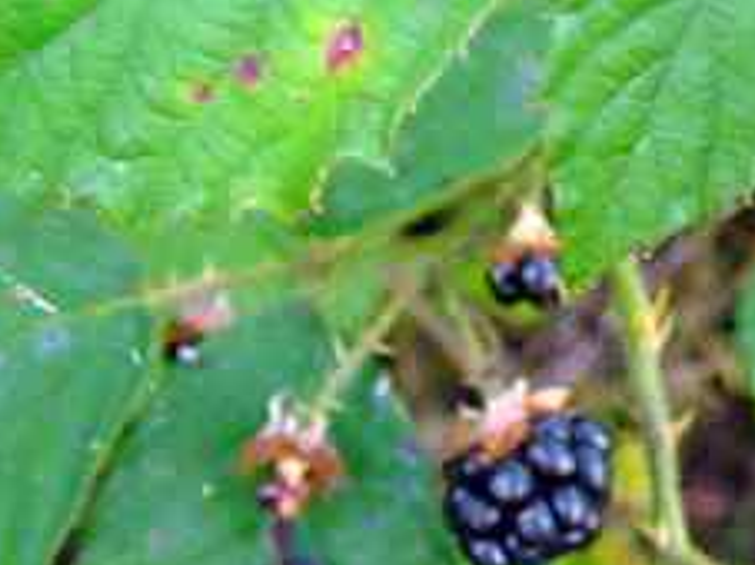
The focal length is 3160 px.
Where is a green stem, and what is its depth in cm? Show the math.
Position in the image: (653, 403)
Endpoints: (626, 260), (680, 556)
Apparent size = √((680 − 626)² + (556 − 260)²) = 301 px
True size ≈ 2.6 cm
Distance from the camera = focal length × true size ÷ apparent size = 3160 × 2.6 ÷ 301 = 27.3 cm
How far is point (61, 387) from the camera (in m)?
0.271
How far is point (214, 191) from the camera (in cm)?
20.7
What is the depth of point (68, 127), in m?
0.207
